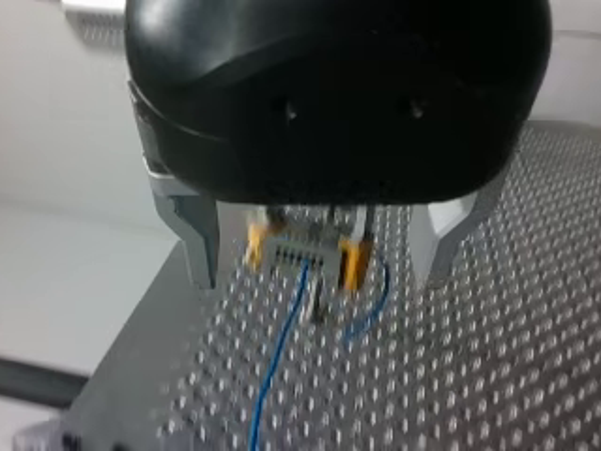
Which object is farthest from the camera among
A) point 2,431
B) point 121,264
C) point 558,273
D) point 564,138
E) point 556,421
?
point 121,264

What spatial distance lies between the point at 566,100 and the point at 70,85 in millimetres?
1177

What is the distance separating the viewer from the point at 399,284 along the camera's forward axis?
0.49 m

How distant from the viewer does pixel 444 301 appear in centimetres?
47.3

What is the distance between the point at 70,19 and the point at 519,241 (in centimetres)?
122.0

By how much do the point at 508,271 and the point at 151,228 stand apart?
52.19 inches

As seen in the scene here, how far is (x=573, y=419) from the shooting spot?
382 millimetres

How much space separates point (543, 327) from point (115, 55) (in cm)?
124.3

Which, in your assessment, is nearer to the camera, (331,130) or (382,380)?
(331,130)

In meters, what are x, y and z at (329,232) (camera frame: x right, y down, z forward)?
(0.016, 0.004, 0.315)

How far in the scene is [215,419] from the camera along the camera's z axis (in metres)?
0.35

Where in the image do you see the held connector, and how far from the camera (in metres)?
[305, 254], 0.311 metres

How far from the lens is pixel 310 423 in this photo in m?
0.35

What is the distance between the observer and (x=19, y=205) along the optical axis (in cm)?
172.2

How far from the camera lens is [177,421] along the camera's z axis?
13.60 inches

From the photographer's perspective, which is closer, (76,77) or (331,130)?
(331,130)

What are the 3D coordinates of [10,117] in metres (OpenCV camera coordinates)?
(-0.794, -0.296, 1.542)

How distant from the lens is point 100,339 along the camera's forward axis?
132.8 centimetres
